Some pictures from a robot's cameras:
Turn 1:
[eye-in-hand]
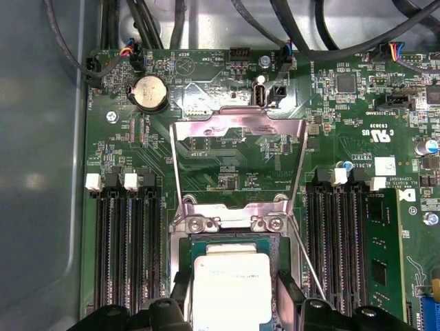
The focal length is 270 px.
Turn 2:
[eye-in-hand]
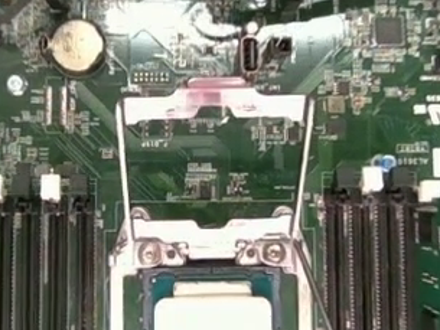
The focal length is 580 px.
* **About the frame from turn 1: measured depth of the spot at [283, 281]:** 13.7 centimeters
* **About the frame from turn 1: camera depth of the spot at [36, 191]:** 12.4 centimeters
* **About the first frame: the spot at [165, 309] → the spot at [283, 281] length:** 6.6 centimeters
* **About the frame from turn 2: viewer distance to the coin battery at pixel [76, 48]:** 21.4 centimeters
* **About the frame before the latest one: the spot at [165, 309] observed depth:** 9.8 centimeters
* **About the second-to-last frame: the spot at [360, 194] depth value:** 15.9 centimeters
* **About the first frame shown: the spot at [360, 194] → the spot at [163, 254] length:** 12.1 centimeters
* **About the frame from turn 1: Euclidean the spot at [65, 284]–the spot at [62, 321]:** 1.8 centimeters
